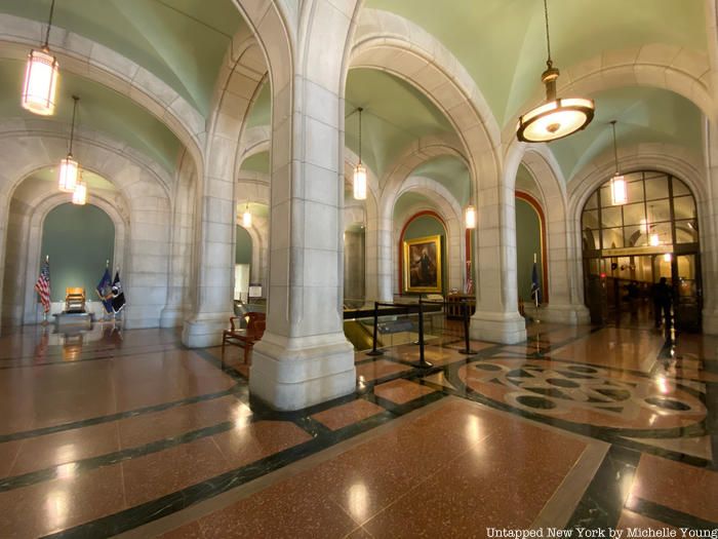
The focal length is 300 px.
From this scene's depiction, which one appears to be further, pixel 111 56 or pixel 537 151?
pixel 537 151

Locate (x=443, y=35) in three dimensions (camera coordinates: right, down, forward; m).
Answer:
(1.49, -4.12, 5.24)

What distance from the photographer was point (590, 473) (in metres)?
1.90

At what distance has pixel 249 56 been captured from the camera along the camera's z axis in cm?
482

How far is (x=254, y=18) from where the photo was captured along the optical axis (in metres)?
3.61

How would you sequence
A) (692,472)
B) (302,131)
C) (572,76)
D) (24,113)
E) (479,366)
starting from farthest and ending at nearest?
(24,113), (572,76), (479,366), (302,131), (692,472)

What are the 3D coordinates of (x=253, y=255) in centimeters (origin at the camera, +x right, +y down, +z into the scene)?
(-607, -83, 1717)

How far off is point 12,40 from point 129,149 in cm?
404

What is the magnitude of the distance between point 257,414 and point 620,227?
1119 centimetres

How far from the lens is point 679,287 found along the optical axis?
8.36 meters

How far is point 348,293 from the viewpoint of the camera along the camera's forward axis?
59.6 feet

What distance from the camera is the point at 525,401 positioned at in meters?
3.09

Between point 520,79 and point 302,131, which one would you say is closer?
point 302,131

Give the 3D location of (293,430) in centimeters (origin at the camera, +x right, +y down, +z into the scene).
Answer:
(-55, 137, 252)

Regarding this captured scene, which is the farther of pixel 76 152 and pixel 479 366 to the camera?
pixel 76 152

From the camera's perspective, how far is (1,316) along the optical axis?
8539 mm

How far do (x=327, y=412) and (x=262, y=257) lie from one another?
15.2 m

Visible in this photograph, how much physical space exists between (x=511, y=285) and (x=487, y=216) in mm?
1624

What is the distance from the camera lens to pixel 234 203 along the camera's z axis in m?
6.34

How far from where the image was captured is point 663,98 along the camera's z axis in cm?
672

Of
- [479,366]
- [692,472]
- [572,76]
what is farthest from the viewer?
[572,76]

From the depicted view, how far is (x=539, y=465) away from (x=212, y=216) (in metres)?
6.31

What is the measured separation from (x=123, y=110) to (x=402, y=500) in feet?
30.7
